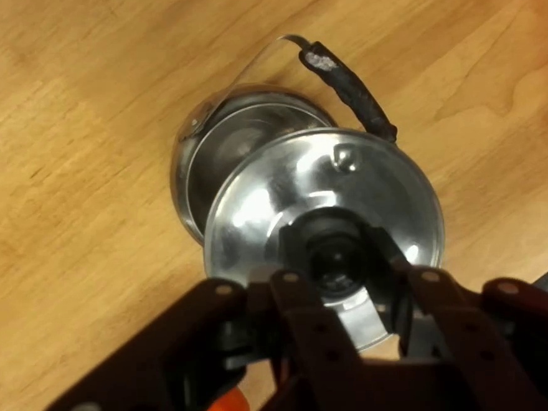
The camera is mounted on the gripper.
The distance from the camera to the lid at column 321, row 188 is 17.3 cm.
Pixel column 347, row 205 appears at a camera distance of 17.5 cm.
The camera sees the dark knob at column 337, row 259 at a depth of 16.6 cm.
As the crow flies, the lid at column 321, row 188 to the dark knob at column 337, row 259 is 2.8 cm.
From where the picture was taken, pixel column 504, row 110 is about 36.2 cm away.
